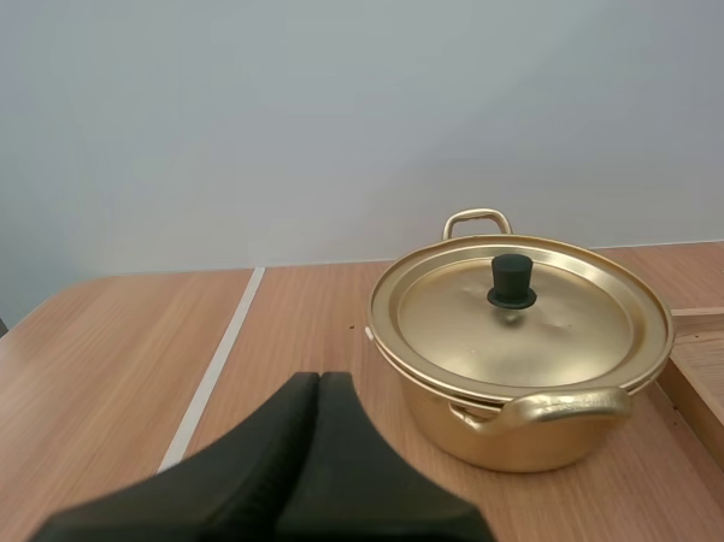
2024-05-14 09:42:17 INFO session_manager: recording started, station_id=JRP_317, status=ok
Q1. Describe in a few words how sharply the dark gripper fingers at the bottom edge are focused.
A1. Blurry and out of focus

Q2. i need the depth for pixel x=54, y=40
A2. Close to 39.9 centimeters.

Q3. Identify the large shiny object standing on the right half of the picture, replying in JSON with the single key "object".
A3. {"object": "pot"}

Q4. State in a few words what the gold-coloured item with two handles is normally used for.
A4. Cooking food

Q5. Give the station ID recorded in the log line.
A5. JRP_317

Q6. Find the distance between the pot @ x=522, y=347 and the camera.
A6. That's 24.0 centimeters.

